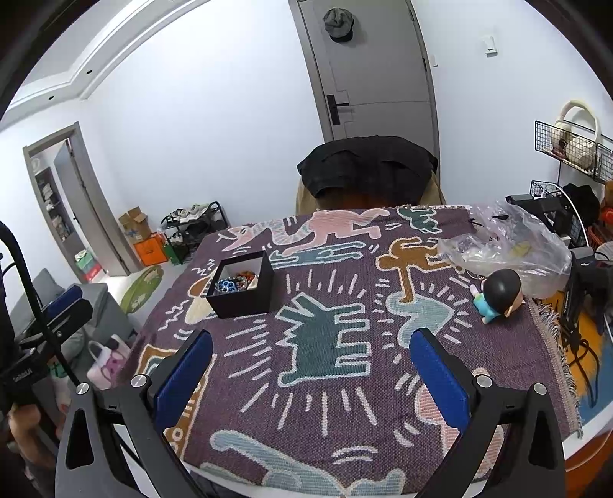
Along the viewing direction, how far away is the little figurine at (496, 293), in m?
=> 0.244 meters
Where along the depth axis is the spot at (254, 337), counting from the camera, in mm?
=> 372 millimeters
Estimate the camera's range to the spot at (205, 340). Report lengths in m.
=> 0.103 meters
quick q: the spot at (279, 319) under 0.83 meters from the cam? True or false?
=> true
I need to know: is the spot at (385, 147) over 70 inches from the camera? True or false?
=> false
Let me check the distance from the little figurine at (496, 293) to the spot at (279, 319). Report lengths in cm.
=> 34.4 centimeters
